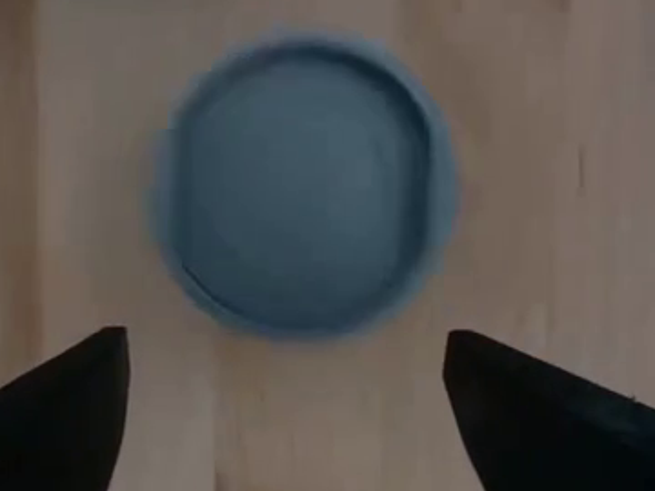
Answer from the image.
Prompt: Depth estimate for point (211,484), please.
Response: Point (211,484) sits about 6.3 inches away.

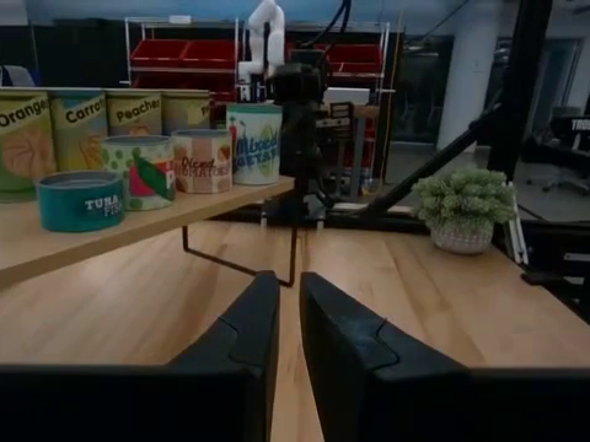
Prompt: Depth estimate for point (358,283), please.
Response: Point (358,283) sits about 21.8 inches away.

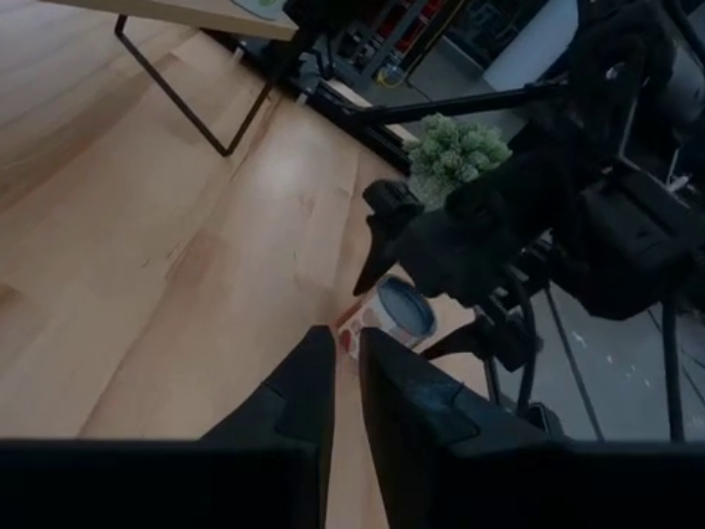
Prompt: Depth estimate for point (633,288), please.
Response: Point (633,288) sits about 11.1 inches away.

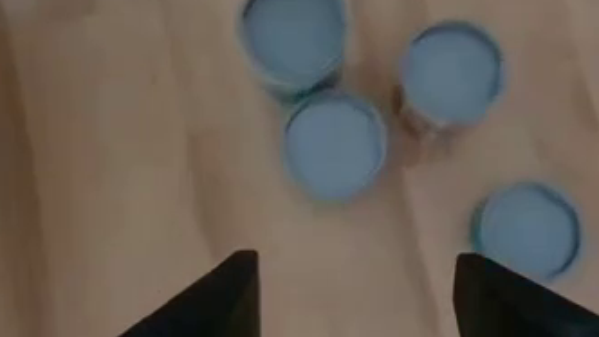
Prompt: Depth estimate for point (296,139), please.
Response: Point (296,139) sits about 13.9 inches away.

